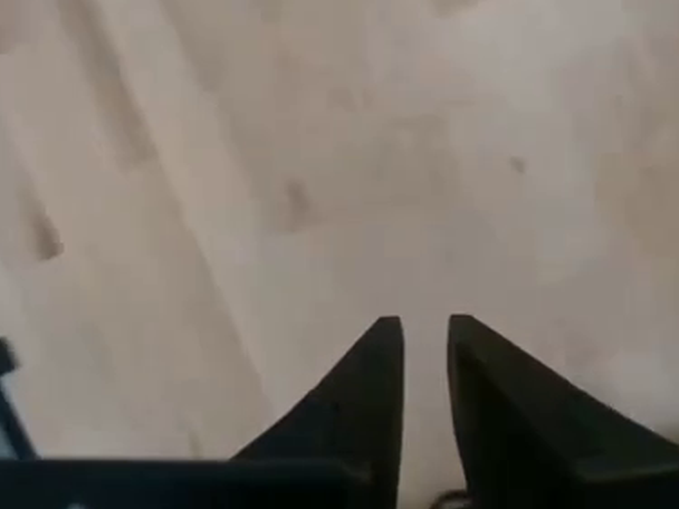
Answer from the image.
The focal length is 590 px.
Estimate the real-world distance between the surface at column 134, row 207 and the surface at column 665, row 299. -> 12.9 inches
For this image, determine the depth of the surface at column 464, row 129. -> 12.9 inches
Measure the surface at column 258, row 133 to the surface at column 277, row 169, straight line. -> 1.0 inches
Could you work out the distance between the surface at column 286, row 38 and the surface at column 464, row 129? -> 4.6 inches
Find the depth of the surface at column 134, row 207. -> 15.0 inches
